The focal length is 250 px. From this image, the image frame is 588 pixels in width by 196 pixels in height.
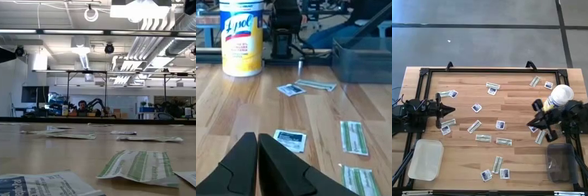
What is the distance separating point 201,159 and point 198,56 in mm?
464

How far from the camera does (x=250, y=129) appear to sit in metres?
0.420

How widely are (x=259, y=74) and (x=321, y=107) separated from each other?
0.725 ft

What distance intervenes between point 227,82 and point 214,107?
0.133m

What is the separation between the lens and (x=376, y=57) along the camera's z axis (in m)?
0.607

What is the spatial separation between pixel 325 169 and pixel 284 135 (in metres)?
0.093

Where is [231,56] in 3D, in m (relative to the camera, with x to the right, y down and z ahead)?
(-0.156, -0.105, 0.612)

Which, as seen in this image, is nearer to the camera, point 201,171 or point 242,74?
point 201,171

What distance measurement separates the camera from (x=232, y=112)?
18.27 inches

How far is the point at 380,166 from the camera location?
1.213 feet

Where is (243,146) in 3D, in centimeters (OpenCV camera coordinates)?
(-1.8, 1.8, 8.8)

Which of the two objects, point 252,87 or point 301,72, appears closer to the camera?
point 252,87

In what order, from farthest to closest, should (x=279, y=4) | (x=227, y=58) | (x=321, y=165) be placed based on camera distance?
(x=279, y=4), (x=227, y=58), (x=321, y=165)

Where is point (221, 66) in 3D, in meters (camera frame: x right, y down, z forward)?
(-0.207, -0.089, 0.695)

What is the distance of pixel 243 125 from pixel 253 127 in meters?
0.018

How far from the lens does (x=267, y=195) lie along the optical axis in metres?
0.086

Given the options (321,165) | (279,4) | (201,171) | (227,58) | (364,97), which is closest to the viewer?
(201,171)

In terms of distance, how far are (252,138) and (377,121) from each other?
0.416 metres

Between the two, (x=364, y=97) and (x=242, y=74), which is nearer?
(x=364, y=97)

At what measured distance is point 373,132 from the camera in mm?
445

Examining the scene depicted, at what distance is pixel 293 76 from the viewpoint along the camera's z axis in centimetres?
65.6

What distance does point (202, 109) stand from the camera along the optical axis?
0.466m

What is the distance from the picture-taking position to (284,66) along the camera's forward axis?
0.730m
